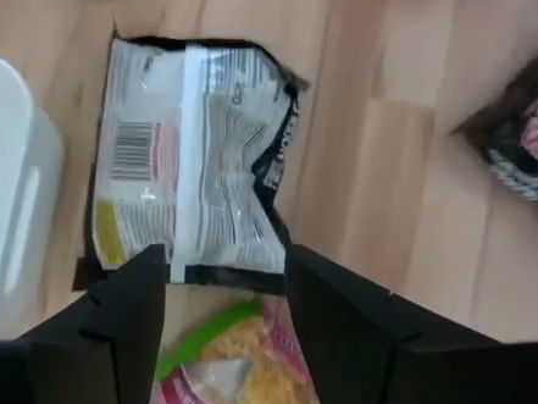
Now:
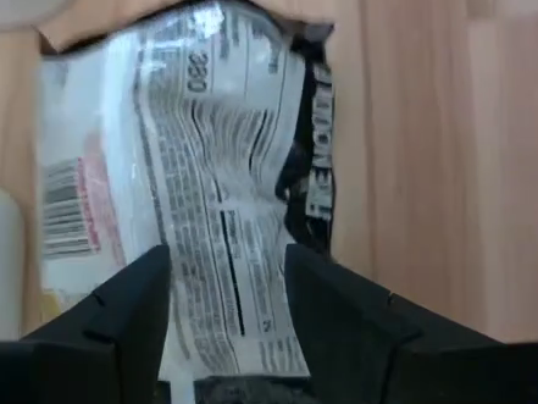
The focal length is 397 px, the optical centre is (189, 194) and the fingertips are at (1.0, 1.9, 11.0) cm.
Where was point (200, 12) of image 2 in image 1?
[244, 54]
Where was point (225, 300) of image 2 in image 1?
[224, 225]
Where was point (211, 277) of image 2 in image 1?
[221, 210]
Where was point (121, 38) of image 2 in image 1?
[194, 53]
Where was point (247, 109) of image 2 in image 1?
[254, 119]
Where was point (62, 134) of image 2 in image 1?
[144, 103]
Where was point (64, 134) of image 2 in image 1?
[145, 104]
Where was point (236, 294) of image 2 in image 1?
[232, 220]
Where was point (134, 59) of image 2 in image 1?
[204, 72]
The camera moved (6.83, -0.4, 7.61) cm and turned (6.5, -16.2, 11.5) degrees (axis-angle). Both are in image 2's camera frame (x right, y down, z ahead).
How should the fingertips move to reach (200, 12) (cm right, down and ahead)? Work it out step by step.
In image 1: (244, 54)
Lens distortion: small
Corrected for the turn = (244, 54) rotated by (-6.5, 16.2, -11.5) degrees = (335, 75)
Shift in x = 335 - 200 = 135 px
Pixels from centre = 335 - 189 = 146 px
Depth = (focal length * move right - pixels from centre * move ahead) / shift = (397 * 6.83 - 146 * 7.61) / 135 = (2711.51 - 1111.06) / 135 = 1600.45 / 135 = 11.9 cm
Right of the camera = (x - centre x) * depth / focal length = (200 - 189) * 11.9 / 397 = 0.3 cm
Down from the camera = (y - centre y) * depth / focal length = (12 - 194) * 11.9 / 397 = -5.5 cm
From the fingertips = (right, down, depth) - fingertips = (0.3, -5.5, 11.9) - (1.0, 1.9, 11.0) = (-0.7, -7.4, 0.9) cm
Between the fingers? no
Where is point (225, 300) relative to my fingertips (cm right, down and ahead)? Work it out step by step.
In image 1: (224, 225)
Lens distortion: small
Corrected for the turn = (224, 225) rotated by (-6.5, 16.2, -11.5) degrees = (355, 255)
Shift in x = 355 - 225 = 130 px
Pixels from centre = 355 - 189 = 166 px
Depth = (focal length * move right - pixels from centre * move ahead) / shift = (397 * 6.83 - 166 * 7.61) / 130 = (2711.51 - 1263.26) / 130 = 1448.25 / 130 = 11.1 cm
Right of the camera = (x - centre x) * depth / focal length = (225 - 189) * 11.1 / 397 = 1.0 cm
Down from the camera = (y - centre y) * depth / focal length = (300 - 194) * 11.1 / 397 = 3.0 cm
From the fingertips = (right, down, depth) - fingertips = (1.0, 3.0, 11.1) - (1.0, 1.9, 11.0) = (0.0, 1.1, 0.1) cm
Between the fingers? maybe
